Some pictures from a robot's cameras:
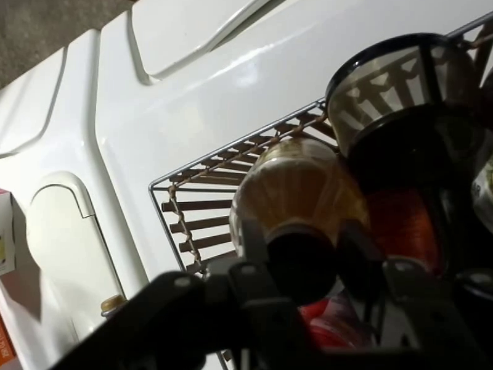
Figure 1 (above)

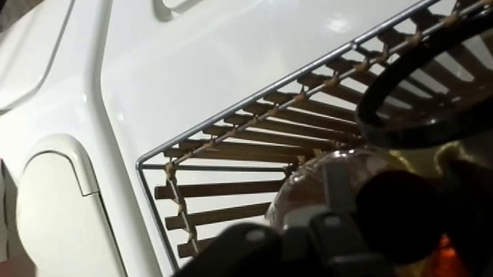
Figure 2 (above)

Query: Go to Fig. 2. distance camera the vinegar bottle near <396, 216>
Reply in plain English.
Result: From the lens, the vinegar bottle near <396, 216> is about 154 mm away.
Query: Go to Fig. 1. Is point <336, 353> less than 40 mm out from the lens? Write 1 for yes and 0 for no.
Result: 0
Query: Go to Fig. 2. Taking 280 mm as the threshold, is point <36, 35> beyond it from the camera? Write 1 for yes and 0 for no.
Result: 1
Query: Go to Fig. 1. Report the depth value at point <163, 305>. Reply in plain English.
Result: The estimated depth of point <163, 305> from the camera is 108 mm.
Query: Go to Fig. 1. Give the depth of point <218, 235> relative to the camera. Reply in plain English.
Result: From where the picture was taken, point <218, 235> is about 404 mm away.
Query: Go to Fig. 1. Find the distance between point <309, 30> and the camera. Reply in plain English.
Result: Point <309, 30> sits 406 mm from the camera.
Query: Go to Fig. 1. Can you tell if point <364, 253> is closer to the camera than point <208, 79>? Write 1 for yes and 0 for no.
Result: 1
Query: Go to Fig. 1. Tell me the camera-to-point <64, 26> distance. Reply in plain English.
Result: Point <64, 26> lies at roughly 1637 mm from the camera.
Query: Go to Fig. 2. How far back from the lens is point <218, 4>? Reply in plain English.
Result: The camera is separated from point <218, 4> by 413 mm.
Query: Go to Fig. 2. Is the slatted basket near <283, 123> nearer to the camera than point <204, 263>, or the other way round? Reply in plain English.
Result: Weighing point <204, 263> against the slatted basket near <283, 123> for camera distance, the nearer is point <204, 263>.
